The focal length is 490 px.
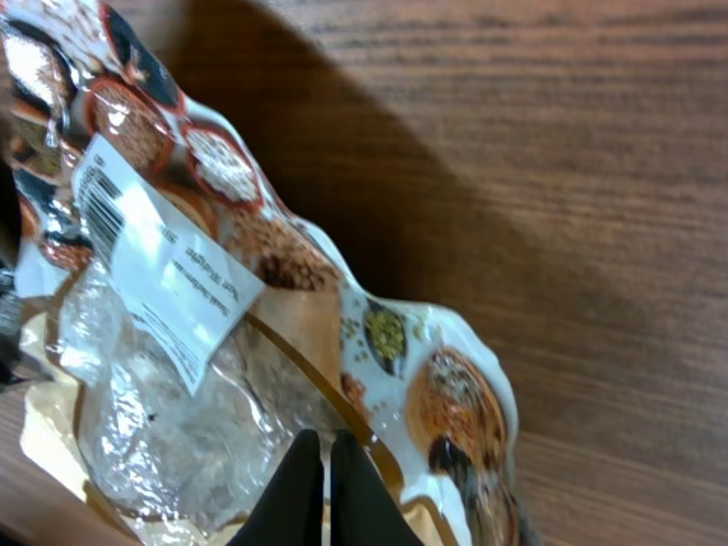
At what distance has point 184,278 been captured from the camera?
97 mm

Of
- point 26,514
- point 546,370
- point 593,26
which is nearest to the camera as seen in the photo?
point 593,26

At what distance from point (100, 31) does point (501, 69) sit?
0.237 ft

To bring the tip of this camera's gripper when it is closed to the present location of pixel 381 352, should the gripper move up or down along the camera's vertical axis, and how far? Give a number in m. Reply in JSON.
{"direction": "up", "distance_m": 0.020}

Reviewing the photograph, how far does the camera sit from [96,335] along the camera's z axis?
0.134m

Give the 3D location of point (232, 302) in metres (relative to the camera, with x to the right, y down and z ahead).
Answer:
(-0.026, 0.006, 0.095)

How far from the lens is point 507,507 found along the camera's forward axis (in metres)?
0.101

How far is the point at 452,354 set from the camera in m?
0.096

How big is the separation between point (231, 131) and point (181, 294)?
0.115 feet

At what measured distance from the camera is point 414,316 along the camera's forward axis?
0.095 meters

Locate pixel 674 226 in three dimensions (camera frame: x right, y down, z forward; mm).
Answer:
(54, -8, 90)

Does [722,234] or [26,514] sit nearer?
[722,234]

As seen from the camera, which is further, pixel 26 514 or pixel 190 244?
pixel 26 514

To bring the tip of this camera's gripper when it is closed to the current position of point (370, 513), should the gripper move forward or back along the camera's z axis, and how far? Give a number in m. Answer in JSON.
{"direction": "back", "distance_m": 0.032}

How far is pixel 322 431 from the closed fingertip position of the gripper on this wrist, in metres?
0.005

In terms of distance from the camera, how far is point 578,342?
0.350 ft

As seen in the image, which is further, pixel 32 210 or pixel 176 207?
pixel 32 210

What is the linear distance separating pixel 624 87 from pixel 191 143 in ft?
0.245

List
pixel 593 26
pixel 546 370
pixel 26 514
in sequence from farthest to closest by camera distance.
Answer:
pixel 26 514 > pixel 546 370 > pixel 593 26

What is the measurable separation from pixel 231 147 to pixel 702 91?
7.6 cm

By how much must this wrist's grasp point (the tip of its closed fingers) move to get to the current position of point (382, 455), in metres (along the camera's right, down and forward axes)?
(0.011, 0.001, 0.001)

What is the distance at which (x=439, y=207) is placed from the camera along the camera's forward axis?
0.104 metres

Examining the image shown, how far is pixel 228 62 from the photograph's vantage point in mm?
106

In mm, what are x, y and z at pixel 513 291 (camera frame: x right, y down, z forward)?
(31, 4, 107)

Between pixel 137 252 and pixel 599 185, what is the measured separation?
9.1 centimetres

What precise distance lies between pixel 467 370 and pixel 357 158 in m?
0.049

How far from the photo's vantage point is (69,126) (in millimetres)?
99
